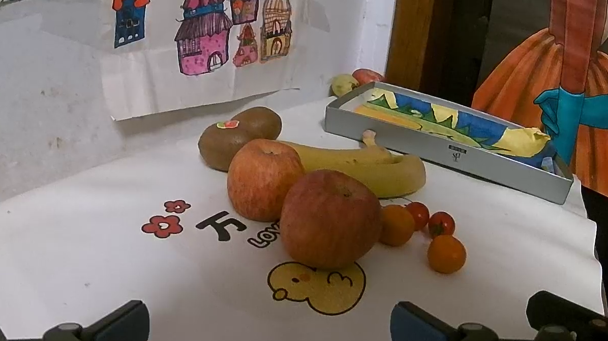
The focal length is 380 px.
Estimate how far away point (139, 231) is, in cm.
27.4
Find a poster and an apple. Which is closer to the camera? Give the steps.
Poster: at (205, 8), depth ≈ 38.1 cm
Apple: at (332, 214), depth ≈ 23.5 cm
Depths: 23.5 < 38.1
Closer to the camera: apple
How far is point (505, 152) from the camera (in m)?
0.524
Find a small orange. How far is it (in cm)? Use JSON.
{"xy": [445, 253], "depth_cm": 25.9}
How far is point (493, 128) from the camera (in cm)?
58.7
